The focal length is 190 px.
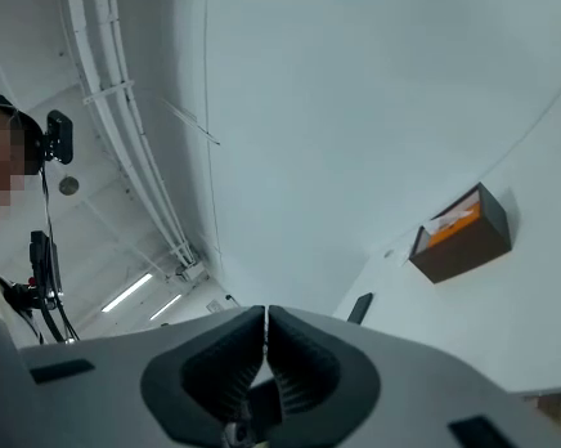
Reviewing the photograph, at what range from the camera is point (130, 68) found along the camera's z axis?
1.58 metres

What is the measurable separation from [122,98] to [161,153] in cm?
140.2

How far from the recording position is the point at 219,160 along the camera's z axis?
1.54 meters

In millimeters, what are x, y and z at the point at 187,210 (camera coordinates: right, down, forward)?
(-1669, -232, 3237)

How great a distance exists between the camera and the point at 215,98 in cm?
109.9

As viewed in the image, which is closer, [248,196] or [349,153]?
[349,153]

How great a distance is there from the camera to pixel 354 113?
0.66m

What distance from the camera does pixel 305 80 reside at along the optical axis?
68.7 cm

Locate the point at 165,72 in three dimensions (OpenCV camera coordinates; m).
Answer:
(-0.983, -1.318, 1.241)

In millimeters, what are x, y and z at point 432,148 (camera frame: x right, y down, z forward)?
(521, -245, 547)

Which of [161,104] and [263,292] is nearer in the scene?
[161,104]

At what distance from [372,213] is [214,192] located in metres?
1.62

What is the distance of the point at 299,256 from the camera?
1603 millimetres

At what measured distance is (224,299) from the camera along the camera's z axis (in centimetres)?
656.7

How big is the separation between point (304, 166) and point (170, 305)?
701.6cm

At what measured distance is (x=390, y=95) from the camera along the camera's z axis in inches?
20.99

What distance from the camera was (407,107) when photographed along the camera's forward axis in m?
0.52

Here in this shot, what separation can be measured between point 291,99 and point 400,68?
0.48m

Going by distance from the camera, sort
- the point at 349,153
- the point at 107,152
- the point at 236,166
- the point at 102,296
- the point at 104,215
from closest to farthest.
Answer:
the point at 349,153, the point at 236,166, the point at 107,152, the point at 104,215, the point at 102,296

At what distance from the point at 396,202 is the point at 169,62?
6.147 ft

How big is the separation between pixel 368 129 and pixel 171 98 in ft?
5.69

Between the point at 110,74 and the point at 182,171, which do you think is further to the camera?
the point at 182,171

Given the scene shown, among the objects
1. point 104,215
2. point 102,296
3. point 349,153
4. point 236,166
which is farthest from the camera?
point 102,296
